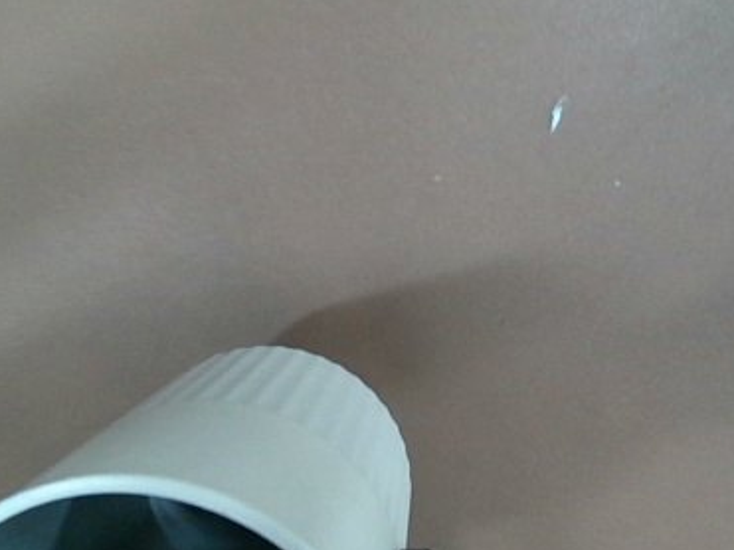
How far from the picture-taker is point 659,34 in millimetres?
207

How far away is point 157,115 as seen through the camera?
0.759 ft

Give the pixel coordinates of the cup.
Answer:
(198,505)

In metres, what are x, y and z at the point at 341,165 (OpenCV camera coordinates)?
(-0.007, -0.032, 0.226)

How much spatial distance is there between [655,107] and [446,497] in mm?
133

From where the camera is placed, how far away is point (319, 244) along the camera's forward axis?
0.23 m

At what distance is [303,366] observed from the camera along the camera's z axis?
0.19 metres

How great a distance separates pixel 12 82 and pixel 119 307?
0.07 meters

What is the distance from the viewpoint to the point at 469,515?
0.24 metres

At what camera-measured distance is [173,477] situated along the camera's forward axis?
126 mm

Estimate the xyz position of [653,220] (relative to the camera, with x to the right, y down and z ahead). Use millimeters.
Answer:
(83, -16, 216)

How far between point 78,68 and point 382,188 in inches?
3.73

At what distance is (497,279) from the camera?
22.5 cm

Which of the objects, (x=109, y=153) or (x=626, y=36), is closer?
(x=626, y=36)

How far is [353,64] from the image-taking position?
0.22 metres

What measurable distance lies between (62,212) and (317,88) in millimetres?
87

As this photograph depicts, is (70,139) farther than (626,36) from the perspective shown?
Yes
